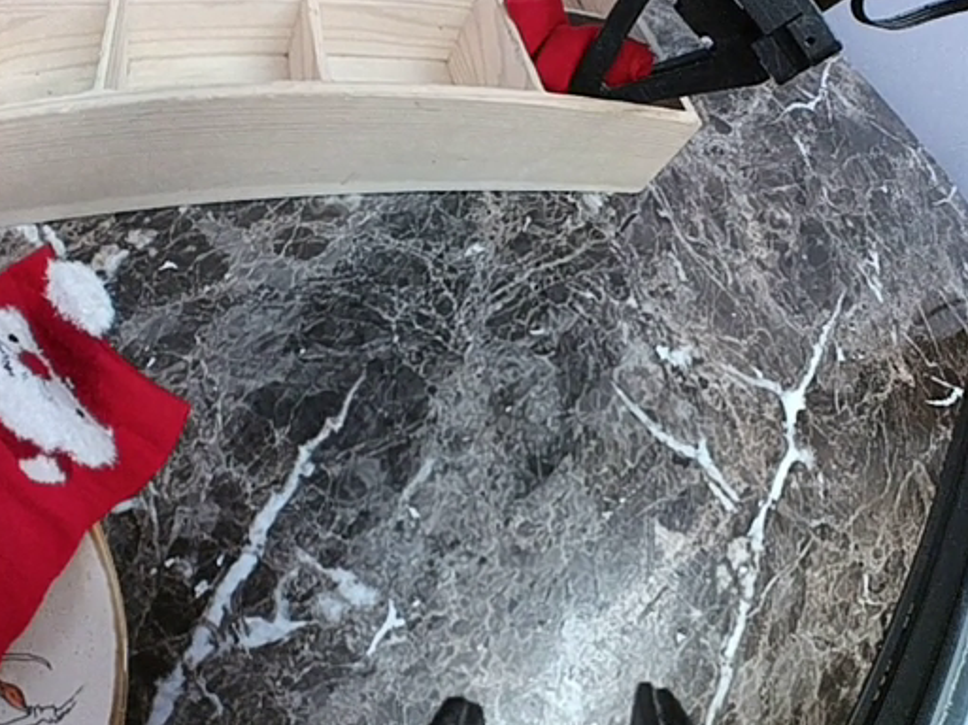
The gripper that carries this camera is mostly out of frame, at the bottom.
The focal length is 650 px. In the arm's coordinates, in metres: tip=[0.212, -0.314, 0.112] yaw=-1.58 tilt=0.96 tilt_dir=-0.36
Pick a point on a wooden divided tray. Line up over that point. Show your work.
Wooden divided tray: pixel (151, 63)
Going straight down, the gripper lands at: (404, 692)
Error right in the picture: about -0.131 m
Error up in the picture: about 0.214 m
Picture right, in the arm's axes = (cos(yaw), sin(yaw)) = (cos(-1.58), sin(-1.58)) = (-0.009, -1.000)
Picture up, in the arm's axes = (-sin(yaw), cos(yaw)) = (1.000, -0.009)
Move = error right * picture right + error up * picture up = -0.131 * (-0.009, -1.000) + 0.214 * (1.000, -0.009) = (0.215, 0.129) m
Target = tip + move = (0.212, -0.314) + (0.215, 0.129) = (0.427, -0.185) m
Length of the move = sqrt(0.215^2 + 0.129^2) = 0.251 m
Lined up already (within 0.02 m)? 0.251 >= 0.02, so no
